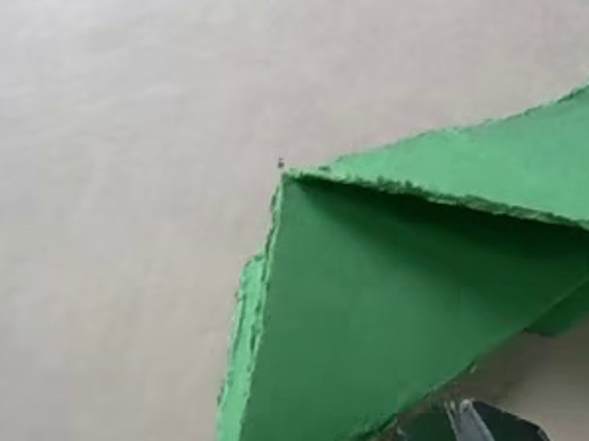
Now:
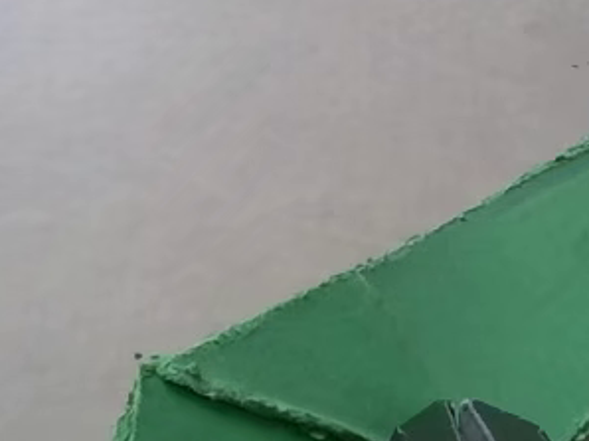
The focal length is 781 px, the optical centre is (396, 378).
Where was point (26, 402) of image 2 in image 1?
[173, 237]
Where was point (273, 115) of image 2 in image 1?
[373, 20]
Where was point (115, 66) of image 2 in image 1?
out of view
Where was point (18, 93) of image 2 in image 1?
out of view
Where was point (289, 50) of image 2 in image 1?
out of view
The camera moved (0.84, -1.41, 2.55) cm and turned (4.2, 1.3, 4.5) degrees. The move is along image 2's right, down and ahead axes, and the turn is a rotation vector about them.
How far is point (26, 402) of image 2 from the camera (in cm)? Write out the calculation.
Match in image 1: (173, 237)
Lens distortion: small
Without the rotation = (173, 237) rotated by (-4.2, -1.3, -4.5) degrees = (148, 313)
Disparity in x = 148 - 26 = 122 px
Pixels from centre = 148 - 396 = -248 px
Depth = (focal length * move right - pixels from centre * move ahead) / disparity = (781 * 0.84 - (-248) * 2.55) / 122 = (656.04 - (-632.4)) / 122 = 1288.44 / 122 = 10.6 cm
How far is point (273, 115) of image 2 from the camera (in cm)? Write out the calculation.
Match in image 1: (373, 20)
Lens distortion: small
Without the rotation = (373, 20) rotated by (-4.2, -1.3, -4.5) degrees = (331, 90)
Disparity in x = 331 - 273 = 58 px
Pixels from centre = 331 - 396 = -65 px
Depth = (focal length * move right - pixels from centre * move ahead) / disparity = (781 * 0.84 - (-65) * 2.55) / 58 = (656.04 - (-165.75)) / 58 = 821.79 / 58 = 14.2 cm
